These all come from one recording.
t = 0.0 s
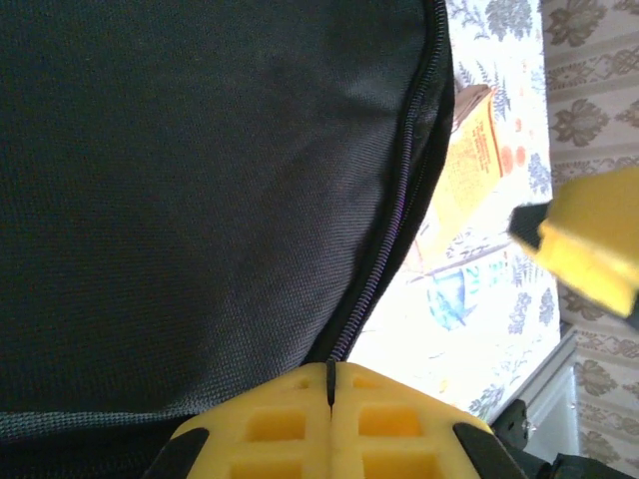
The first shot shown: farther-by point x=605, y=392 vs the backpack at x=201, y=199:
52.6 centimetres
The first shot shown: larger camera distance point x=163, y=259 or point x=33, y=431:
Point x=163, y=259
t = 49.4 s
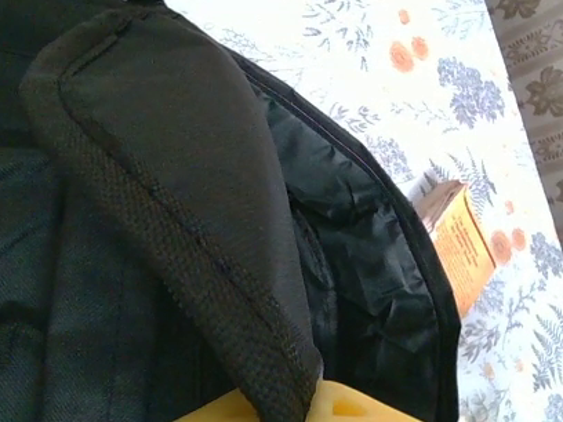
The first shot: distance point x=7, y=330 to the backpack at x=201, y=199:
5.5 centimetres
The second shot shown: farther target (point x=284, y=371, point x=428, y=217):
Point x=428, y=217
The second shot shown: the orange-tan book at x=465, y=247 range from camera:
52.4 centimetres
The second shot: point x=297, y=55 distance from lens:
47.6 centimetres
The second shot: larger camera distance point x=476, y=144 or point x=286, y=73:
Point x=476, y=144
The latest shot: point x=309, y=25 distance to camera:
49.4 centimetres
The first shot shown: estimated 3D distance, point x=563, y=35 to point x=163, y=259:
66.7 centimetres
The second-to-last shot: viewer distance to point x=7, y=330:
8.5 centimetres
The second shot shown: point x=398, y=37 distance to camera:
57.1 centimetres
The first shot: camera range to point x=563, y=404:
63.6 centimetres
